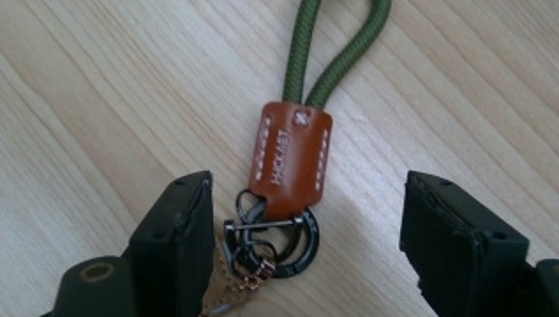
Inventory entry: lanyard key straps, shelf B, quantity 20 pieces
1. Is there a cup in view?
No, there isn't.
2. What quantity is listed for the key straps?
20 pieces
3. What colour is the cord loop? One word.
Green
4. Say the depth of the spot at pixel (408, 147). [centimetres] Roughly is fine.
It's 14 cm away.
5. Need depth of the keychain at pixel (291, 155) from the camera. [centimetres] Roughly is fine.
Approximately 13 cm.
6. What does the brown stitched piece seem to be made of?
It seems to be made of leather.
